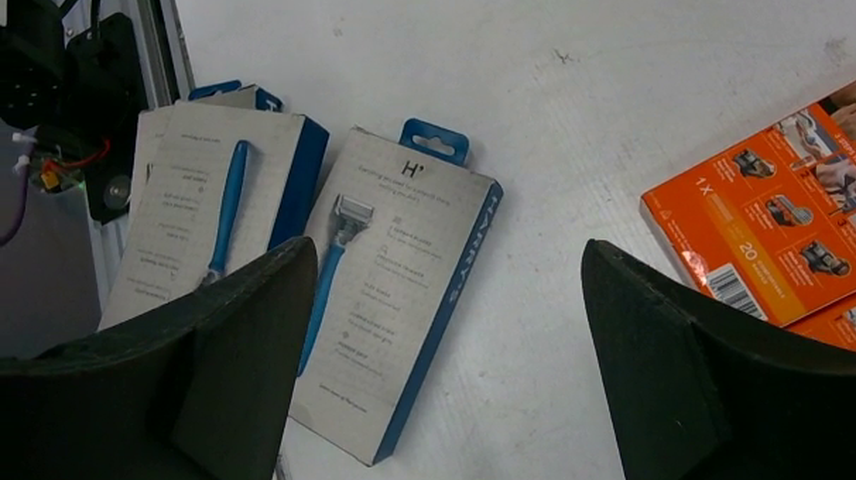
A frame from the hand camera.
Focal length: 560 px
- lateral correction for the orange pack at pixel (783,226): Right
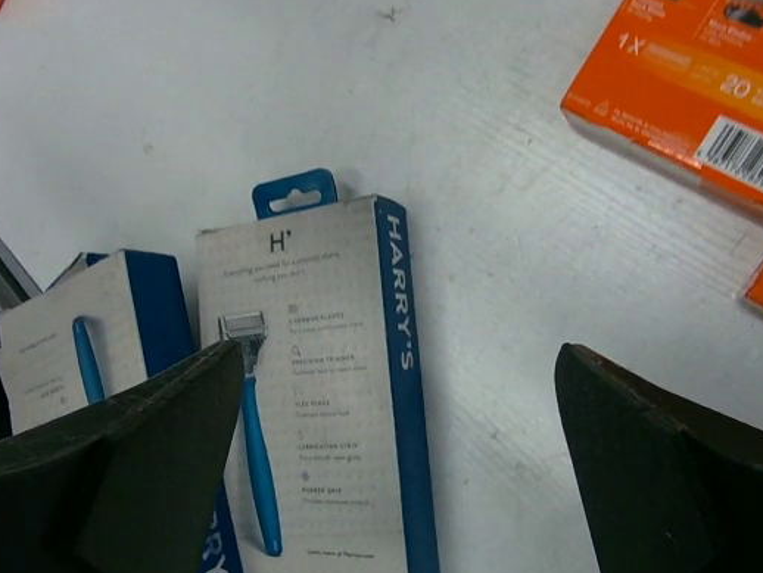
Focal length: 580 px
- lateral correction for the orange pack at pixel (728,69): Right
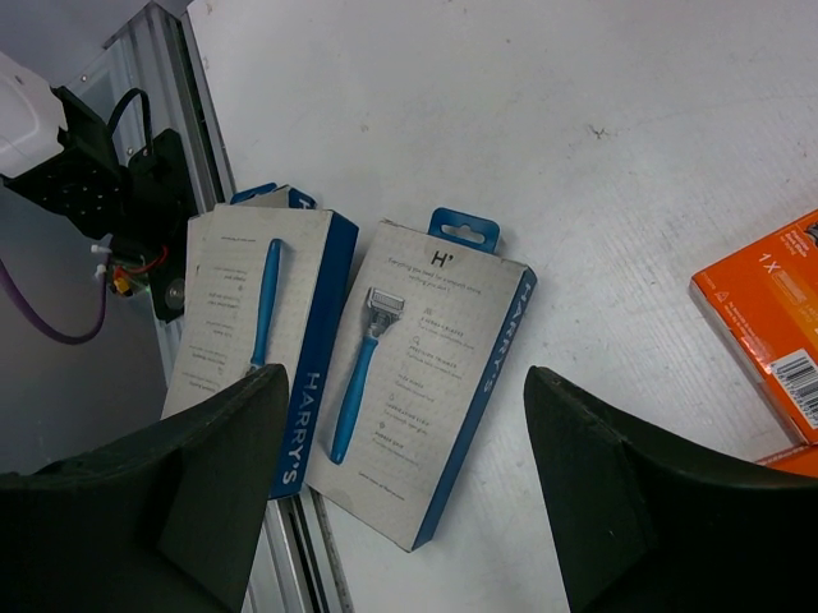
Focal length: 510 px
- lateral correction for the blue razor at pixel (385,307): Left
